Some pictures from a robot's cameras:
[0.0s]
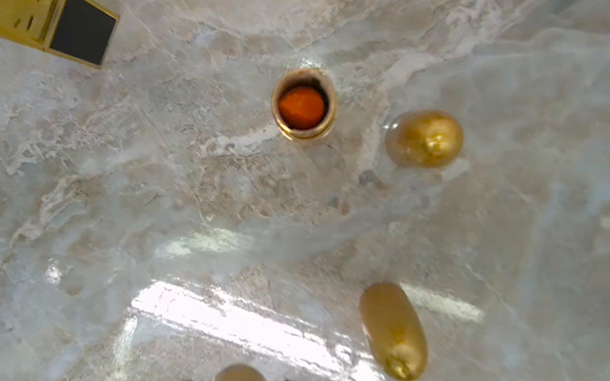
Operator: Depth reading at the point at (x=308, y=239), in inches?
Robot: 6.7 inches
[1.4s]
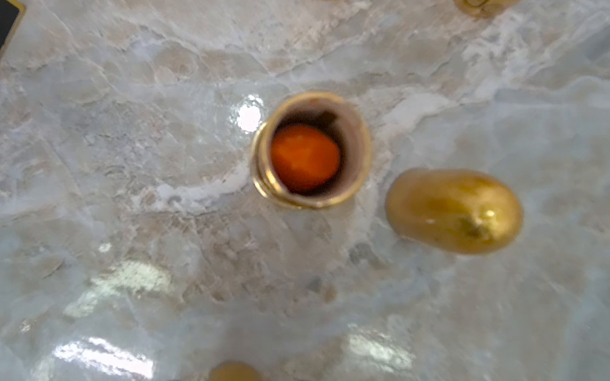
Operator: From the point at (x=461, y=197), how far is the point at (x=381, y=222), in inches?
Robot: 1.4 inches
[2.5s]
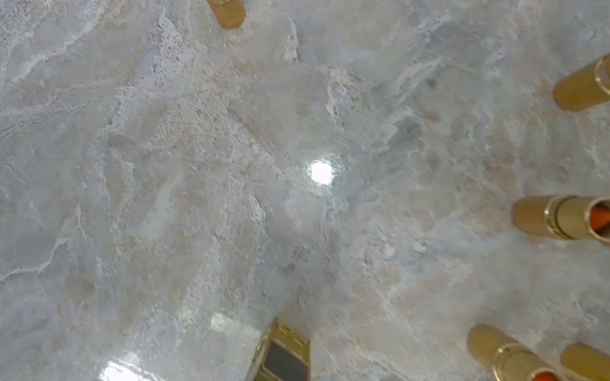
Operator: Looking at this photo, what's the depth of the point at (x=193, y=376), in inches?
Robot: 9.3 inches
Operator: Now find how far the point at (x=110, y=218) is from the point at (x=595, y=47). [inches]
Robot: 11.2 inches
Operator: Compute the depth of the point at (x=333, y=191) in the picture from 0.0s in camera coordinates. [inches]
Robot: 6.6 inches
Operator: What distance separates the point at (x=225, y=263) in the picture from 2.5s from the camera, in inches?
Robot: 9.4 inches
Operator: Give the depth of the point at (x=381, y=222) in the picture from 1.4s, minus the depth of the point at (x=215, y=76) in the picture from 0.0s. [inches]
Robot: -1.6 inches
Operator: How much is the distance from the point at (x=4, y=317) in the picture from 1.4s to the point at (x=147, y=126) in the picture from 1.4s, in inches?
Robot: 2.6 inches
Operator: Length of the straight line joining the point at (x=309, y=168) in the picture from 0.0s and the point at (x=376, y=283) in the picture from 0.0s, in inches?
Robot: 1.9 inches
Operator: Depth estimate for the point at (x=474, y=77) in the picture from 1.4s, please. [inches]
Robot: 5.0 inches
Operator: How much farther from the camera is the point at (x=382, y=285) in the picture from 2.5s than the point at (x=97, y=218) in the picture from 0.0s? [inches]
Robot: 2.6 inches
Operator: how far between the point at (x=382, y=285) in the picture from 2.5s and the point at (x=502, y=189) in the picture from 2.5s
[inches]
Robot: 3.1 inches
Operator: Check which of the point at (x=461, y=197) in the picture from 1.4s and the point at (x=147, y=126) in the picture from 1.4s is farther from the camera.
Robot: The point at (x=147, y=126) in the picture from 1.4s
